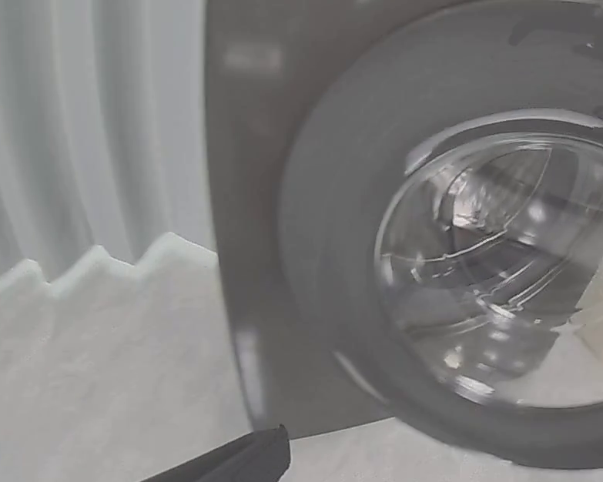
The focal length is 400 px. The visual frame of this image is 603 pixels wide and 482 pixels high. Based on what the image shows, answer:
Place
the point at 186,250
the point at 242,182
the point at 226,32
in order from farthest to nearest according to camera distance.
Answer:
the point at 186,250
the point at 242,182
the point at 226,32

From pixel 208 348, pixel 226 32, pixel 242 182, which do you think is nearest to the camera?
pixel 226 32

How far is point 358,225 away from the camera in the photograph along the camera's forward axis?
14.02 inches

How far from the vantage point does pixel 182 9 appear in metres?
0.707

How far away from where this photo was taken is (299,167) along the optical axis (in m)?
0.337

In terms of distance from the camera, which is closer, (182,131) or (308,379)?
(308,379)

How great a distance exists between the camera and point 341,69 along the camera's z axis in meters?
0.311

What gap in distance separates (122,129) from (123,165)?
77 mm

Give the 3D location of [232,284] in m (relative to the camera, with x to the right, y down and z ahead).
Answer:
(-0.072, 0.044, 0.430)

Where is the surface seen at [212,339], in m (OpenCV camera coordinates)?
(-0.189, 0.199, 0.855)

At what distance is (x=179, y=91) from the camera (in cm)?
80.3

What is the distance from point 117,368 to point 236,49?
0.701 meters

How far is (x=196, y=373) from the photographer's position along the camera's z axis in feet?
2.584

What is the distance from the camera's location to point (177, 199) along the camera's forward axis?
3.157ft

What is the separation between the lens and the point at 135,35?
73.6 cm

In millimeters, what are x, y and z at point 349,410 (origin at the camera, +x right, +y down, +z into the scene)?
(64, 274, 633)

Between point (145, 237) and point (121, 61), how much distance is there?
0.409 meters

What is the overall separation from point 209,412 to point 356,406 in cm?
27.1

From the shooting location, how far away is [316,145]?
0.323m

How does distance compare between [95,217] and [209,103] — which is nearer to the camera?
[209,103]

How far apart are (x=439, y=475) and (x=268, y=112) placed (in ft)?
2.046

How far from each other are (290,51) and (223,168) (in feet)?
0.365

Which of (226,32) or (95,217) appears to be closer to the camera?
(226,32)
